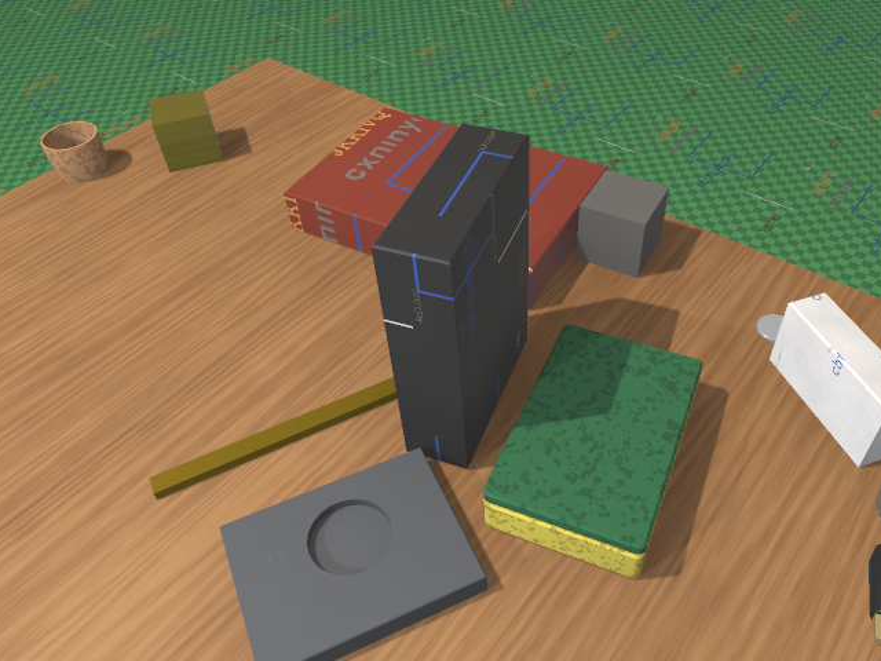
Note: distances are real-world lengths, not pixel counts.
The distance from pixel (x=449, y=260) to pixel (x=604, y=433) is 10.5 centimetres.
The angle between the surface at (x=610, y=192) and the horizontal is 0°.
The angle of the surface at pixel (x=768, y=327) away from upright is 89°.
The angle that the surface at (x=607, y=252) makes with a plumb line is 0°.
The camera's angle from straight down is 45°.
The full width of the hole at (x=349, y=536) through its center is 3.2 centimetres.
